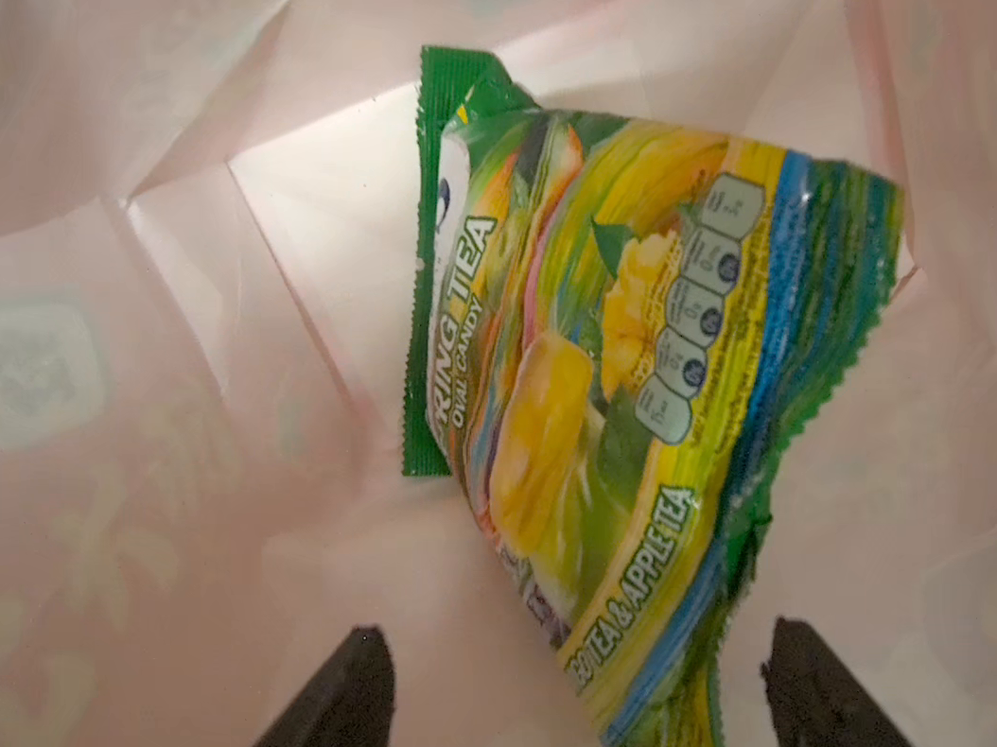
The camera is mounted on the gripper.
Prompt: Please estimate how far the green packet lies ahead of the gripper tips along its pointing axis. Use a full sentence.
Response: The green packet lies ahead of the gripper tips, along the gripper axis, by 38 mm.

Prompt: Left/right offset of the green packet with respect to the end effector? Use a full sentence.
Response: Lining my fingers up with the green packet takes a sideways move of 13 mm right.

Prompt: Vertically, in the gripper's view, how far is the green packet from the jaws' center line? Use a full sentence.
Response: Measured in the wrist cam image, the green packet's vertical distance from the end effector's aim line is 42 mm up.

